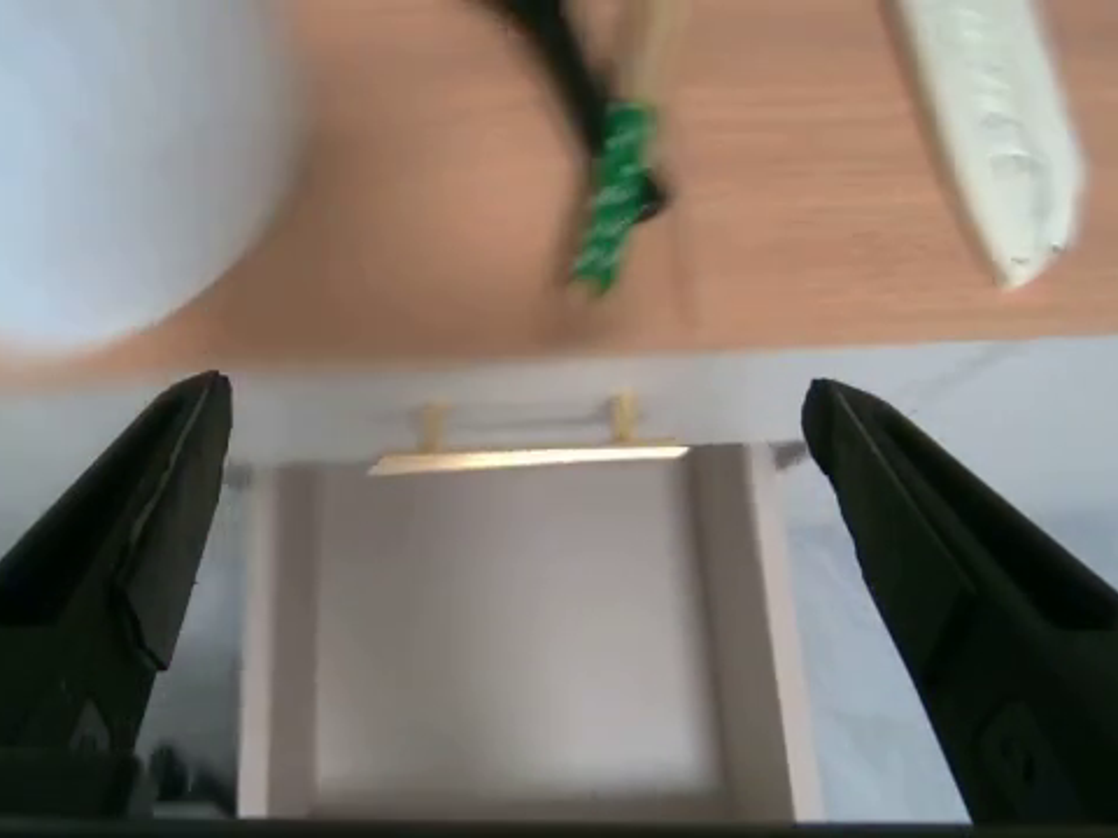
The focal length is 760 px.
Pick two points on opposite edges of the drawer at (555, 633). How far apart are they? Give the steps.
Physical size: about 35.6 cm
Endpoints: (245, 633), (795, 633)
Size in pixels = 795 - 245 = 550 px
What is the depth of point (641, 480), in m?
0.647
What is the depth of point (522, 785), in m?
0.599
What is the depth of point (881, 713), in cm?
94.0
